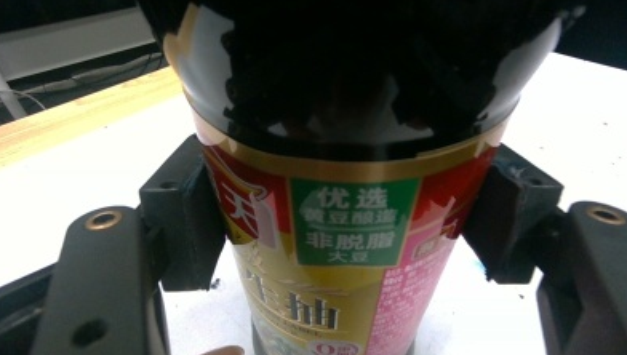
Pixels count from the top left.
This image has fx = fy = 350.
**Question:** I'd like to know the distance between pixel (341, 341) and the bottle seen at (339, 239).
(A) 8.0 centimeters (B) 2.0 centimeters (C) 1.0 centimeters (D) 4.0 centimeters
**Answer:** (D) 4.0 centimeters

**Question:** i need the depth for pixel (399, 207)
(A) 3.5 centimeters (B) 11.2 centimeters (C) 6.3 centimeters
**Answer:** (C) 6.3 centimeters

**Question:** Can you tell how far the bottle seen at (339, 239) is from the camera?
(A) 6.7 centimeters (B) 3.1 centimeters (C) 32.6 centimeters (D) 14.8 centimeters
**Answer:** (A) 6.7 centimeters

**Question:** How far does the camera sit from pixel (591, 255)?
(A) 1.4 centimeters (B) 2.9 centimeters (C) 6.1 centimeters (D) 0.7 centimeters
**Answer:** (C) 6.1 centimeters

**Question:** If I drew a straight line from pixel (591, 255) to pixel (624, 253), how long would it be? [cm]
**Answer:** 0.6 centimeters.

